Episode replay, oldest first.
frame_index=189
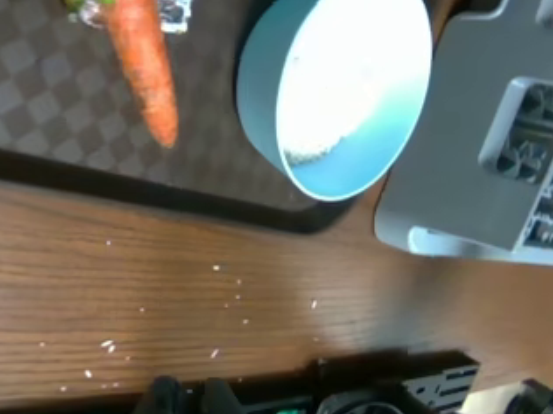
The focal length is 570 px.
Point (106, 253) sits 28 cm from the camera.
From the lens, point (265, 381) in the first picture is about 42 cm away.
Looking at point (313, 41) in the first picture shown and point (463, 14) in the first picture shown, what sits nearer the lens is point (313, 41) in the first picture shown.
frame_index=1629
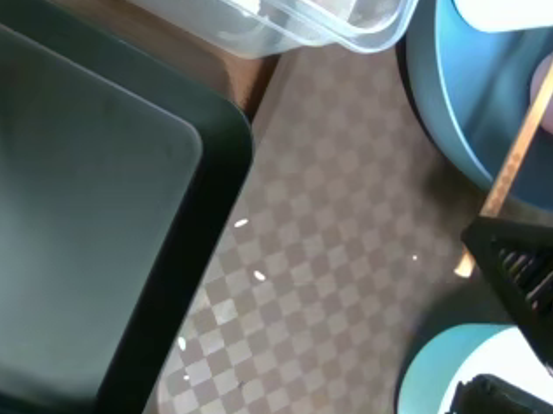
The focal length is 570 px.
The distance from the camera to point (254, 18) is 24 cm.
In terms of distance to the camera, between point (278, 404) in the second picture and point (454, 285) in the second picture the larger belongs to point (454, 285) in the second picture.
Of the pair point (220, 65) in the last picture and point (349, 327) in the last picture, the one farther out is point (349, 327) in the last picture.
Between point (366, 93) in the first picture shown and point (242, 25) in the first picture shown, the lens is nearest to point (242, 25) in the first picture shown.
